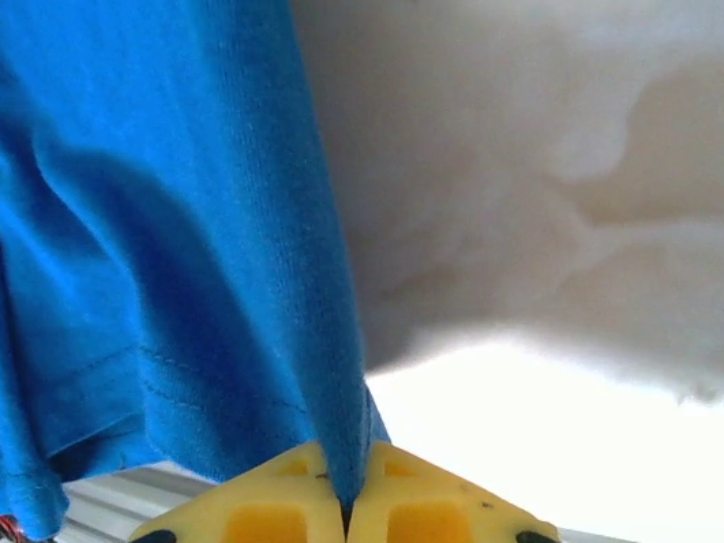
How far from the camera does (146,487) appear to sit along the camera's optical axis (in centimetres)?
24.3

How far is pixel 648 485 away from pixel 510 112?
0.256 feet

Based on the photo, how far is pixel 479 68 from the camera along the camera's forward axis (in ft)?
0.294

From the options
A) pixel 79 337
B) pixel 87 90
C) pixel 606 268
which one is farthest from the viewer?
pixel 79 337

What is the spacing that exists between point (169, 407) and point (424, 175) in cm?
8.8

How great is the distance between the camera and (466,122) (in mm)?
95

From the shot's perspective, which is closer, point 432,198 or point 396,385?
point 432,198

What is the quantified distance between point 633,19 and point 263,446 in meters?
0.121

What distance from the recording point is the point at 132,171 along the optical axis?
0.132 m

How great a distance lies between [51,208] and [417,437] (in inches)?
4.66

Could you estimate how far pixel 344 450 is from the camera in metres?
0.082

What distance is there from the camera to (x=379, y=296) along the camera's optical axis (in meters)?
0.122

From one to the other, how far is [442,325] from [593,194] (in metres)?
0.042

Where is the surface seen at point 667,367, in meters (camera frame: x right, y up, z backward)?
(0.054, -0.017, -0.096)

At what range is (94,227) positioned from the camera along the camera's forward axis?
13.4cm

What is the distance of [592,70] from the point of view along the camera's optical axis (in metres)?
0.081

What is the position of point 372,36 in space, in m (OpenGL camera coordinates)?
(0.002, 0.042, -0.096)

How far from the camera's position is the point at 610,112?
0.083 metres

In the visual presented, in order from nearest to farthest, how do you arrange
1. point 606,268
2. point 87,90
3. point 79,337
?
1. point 606,268
2. point 87,90
3. point 79,337

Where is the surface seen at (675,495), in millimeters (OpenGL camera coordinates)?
(61, -44, -106)

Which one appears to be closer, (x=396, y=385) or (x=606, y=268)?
(x=606, y=268)

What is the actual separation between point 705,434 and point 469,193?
6.1 cm

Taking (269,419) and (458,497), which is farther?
(269,419)
